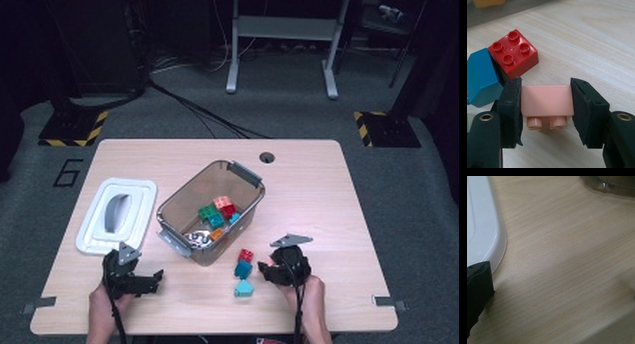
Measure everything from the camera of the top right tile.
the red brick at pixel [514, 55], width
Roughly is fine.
0.03 metres

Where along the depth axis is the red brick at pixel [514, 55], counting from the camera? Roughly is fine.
0.13 metres

